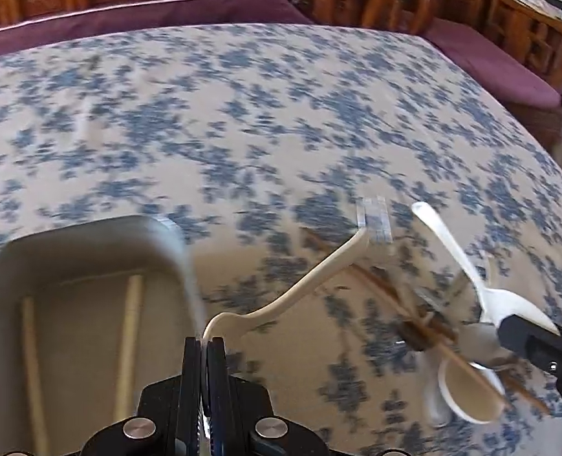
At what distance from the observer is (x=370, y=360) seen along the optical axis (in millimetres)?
248

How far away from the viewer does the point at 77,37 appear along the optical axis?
2.656 ft

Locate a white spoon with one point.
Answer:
(290,296)

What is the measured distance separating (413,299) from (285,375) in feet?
0.379

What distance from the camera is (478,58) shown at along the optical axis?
3.221 ft

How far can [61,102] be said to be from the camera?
1.317ft

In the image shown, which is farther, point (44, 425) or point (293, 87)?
point (293, 87)

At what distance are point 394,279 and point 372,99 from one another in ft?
0.921

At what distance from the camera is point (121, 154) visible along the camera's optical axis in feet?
1.118

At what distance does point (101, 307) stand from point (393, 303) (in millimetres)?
205

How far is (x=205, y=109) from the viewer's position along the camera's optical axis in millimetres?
414

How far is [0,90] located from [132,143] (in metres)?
0.257

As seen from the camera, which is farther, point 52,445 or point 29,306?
point 29,306

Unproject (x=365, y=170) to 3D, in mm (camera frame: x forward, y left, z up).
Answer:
(381, -84, 56)

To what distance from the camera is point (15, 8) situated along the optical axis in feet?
2.921

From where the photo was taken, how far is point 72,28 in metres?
0.849

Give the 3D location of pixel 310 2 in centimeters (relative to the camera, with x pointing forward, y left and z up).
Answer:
(102.5, -11.1, 65.0)

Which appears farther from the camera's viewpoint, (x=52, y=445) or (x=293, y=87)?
(x=293, y=87)
